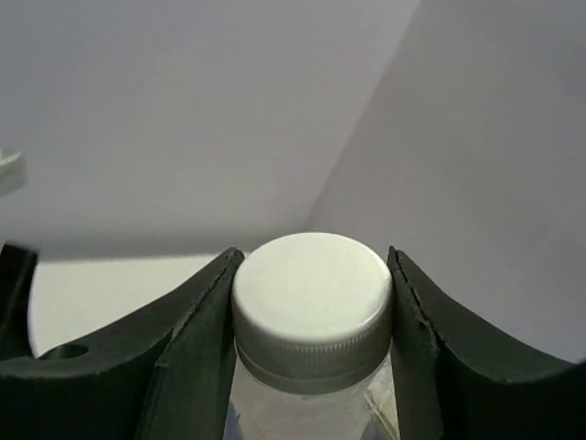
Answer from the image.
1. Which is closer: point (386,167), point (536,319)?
Weighing point (386,167) against point (536,319) for camera distance, the nearer is point (536,319).
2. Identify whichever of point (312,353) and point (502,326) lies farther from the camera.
Between point (312,353) and point (502,326), the greater distance from the camera belongs to point (502,326).
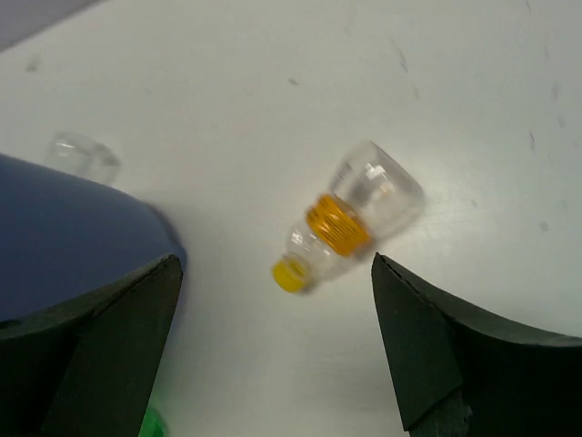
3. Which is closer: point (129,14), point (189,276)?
Weighing point (129,14) against point (189,276) for camera distance, the nearer is point (189,276).
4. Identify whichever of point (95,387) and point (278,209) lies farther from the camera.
Between point (95,387) and point (278,209), the greater distance from the camera belongs to point (278,209).
